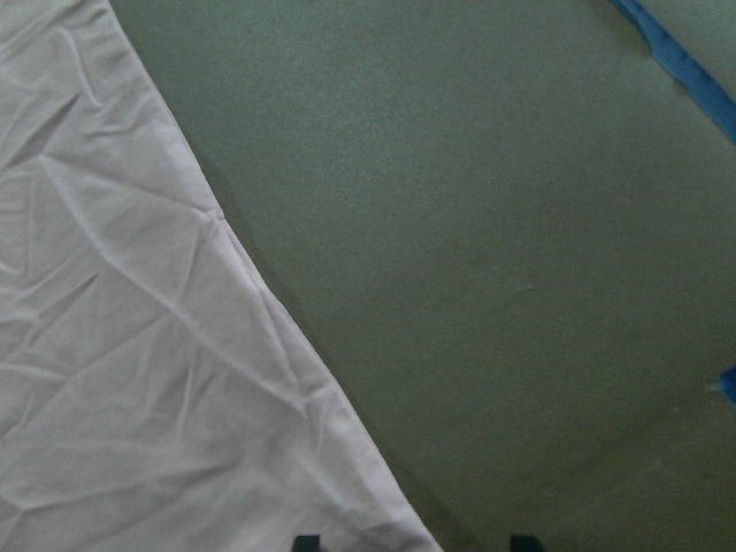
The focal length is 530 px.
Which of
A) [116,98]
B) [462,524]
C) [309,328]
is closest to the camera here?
[462,524]

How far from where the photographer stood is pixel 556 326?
0.539ft

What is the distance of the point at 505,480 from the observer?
0.15m

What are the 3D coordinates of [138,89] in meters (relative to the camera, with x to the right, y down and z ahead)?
(-0.089, -0.071, 0.204)

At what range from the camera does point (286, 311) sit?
0.17m

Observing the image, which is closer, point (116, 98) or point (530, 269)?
point (530, 269)

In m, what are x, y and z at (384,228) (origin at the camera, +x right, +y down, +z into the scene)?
(0.005, -0.016, 0.179)

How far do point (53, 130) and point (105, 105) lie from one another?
22mm

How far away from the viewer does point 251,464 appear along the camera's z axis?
0.533 ft

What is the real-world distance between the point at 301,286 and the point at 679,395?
119mm

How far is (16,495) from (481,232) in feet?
0.56

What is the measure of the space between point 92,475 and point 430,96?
169mm

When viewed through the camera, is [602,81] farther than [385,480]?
Yes

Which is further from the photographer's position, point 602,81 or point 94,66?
point 94,66

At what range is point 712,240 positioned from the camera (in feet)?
0.54

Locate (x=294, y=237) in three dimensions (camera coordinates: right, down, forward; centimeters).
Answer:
(-2.5, -1.3, 18.2)

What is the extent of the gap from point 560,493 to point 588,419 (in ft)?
0.07

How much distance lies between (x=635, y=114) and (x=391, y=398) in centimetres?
12.6

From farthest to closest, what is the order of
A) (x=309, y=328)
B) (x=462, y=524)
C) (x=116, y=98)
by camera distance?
1. (x=116, y=98)
2. (x=309, y=328)
3. (x=462, y=524)

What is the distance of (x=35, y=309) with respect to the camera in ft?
0.60

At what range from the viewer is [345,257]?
7.01 inches

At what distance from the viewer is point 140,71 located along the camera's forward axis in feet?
0.68

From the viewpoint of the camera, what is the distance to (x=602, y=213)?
6.78 inches
